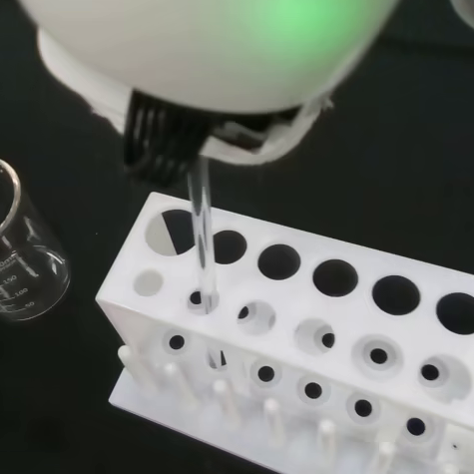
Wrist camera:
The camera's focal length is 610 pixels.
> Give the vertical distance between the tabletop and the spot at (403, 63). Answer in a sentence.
Measured up from the tabletop, the spot at (403, 63) is at 0.0 inches.
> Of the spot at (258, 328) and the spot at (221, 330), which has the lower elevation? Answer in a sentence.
The one that's lower is the spot at (258, 328).
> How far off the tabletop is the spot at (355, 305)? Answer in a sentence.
Relative to the tabletop, the height of the spot at (355, 305) is 3.5 inches.
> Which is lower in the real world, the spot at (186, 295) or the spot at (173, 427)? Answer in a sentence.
The one that's lower is the spot at (173, 427).
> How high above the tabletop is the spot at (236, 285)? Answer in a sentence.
Relative to the tabletop, the height of the spot at (236, 285) is 3.5 inches.
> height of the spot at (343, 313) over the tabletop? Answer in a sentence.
The spot at (343, 313) is 3.5 inches above the tabletop.
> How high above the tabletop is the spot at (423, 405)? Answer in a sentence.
Relative to the tabletop, the height of the spot at (423, 405) is 3.5 inches.
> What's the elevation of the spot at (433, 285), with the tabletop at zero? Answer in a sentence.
Measured up from the tabletop, the spot at (433, 285) is at 3.5 inches.
